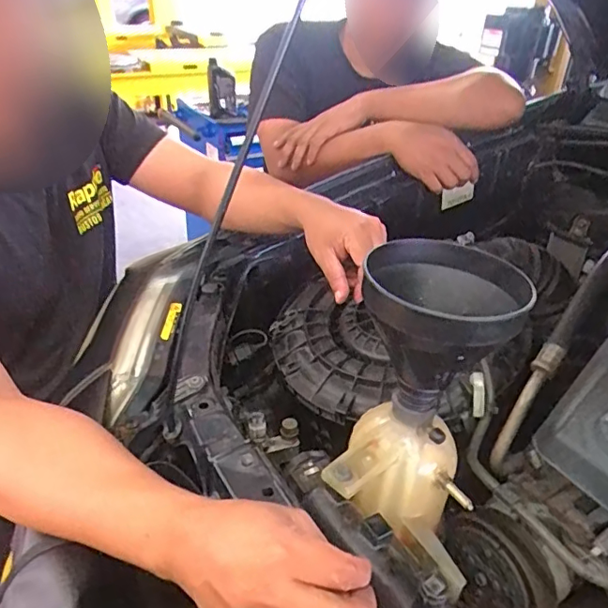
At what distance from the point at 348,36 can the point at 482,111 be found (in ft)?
0.877

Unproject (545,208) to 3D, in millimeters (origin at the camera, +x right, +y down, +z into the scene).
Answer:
(485, -191, 1078)

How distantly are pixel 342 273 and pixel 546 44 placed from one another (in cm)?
158.7

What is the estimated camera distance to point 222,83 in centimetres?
194.9

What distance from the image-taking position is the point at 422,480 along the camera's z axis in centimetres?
48.3

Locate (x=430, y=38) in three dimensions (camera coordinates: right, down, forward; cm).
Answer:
(21.2, -44.6, 90.3)

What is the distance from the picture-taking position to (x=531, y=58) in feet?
5.812

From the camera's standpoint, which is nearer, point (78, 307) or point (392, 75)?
point (78, 307)

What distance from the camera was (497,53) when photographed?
176.5cm

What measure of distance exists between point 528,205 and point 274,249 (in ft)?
1.917

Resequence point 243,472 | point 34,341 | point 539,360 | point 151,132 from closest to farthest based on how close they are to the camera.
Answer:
point 243,472, point 539,360, point 34,341, point 151,132

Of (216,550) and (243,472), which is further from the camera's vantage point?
(243,472)

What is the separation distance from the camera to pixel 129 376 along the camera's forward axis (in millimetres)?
590

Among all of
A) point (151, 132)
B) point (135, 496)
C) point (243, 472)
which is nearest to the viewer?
point (135, 496)

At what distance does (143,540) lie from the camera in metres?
0.370

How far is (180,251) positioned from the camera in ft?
2.621

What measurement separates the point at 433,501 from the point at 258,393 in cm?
50.3

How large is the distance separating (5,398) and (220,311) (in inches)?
10.62

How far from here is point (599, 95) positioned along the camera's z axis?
0.999 m

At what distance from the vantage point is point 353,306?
740 mm

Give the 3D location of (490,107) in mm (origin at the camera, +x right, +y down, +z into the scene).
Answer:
(310, -327, 894)

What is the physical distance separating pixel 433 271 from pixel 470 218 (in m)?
0.566

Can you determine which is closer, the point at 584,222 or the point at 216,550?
the point at 216,550
